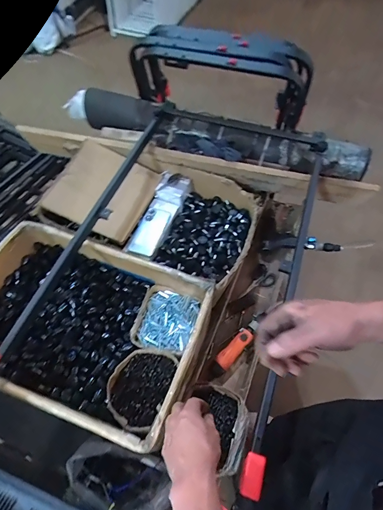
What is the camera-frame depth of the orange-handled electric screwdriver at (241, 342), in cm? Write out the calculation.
Opposite edges: (266, 312), (218, 367)
Actual span across the line of sight ≈ 18.8 cm
Span in pixels = √((266 - 218)² + (367 - 312)²) = 73 px
Focal length ≈ 310 px
Distance from the camera = focal length × actual span / span in pixels = 310 × 18.8 / 73 = 79.8 cm
